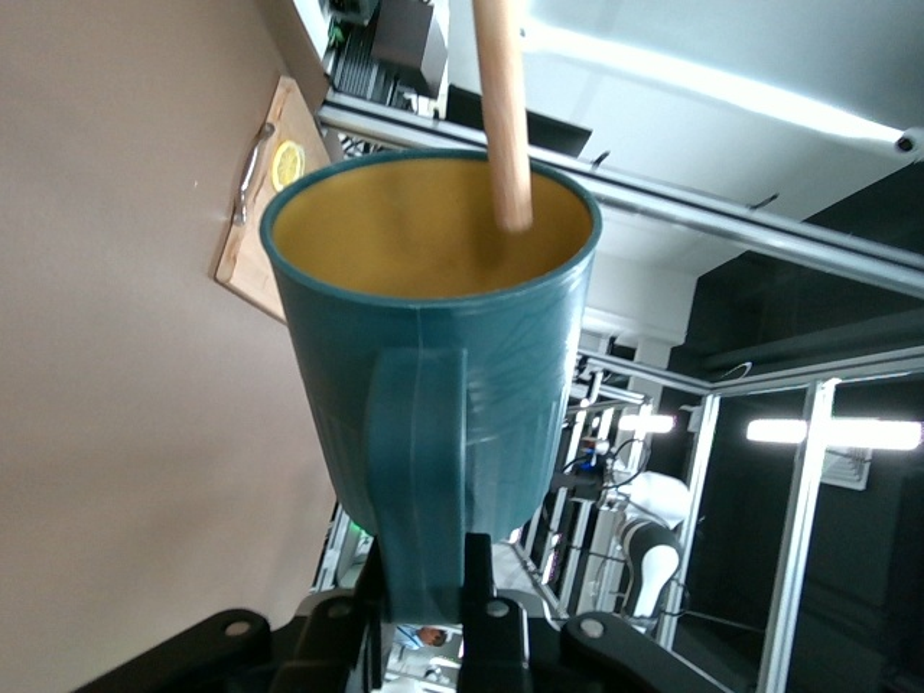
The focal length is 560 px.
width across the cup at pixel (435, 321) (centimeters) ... 6
